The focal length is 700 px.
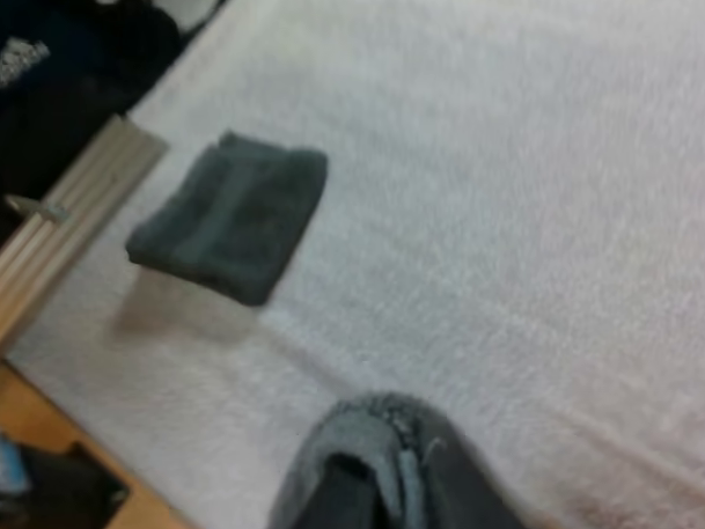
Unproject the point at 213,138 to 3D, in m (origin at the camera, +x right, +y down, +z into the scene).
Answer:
(-0.136, -0.124, 0.699)

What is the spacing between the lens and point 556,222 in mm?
547

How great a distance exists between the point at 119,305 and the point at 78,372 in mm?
68

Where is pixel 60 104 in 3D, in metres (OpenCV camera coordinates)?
(-0.332, -0.182, 0.818)

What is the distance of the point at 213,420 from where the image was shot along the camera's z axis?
56.4 centimetres

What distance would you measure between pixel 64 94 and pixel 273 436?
51.8cm

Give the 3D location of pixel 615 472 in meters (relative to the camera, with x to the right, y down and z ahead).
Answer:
(0.171, 0.136, 0.457)

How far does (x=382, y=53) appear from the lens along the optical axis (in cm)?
67.8

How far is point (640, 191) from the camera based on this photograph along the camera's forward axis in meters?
0.536

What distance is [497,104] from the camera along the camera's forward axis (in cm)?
61.2

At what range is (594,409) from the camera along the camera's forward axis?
478 mm

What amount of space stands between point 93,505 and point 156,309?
6.71 inches

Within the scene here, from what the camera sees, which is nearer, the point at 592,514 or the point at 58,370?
the point at 592,514

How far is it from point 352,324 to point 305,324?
41 millimetres

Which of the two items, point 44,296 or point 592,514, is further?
point 44,296

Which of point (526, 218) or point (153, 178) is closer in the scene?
point (526, 218)

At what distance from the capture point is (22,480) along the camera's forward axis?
0.459 m

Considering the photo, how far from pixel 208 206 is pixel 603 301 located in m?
0.343

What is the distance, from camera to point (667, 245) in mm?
512

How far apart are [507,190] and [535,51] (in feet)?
0.460

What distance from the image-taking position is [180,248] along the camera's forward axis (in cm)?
61.1
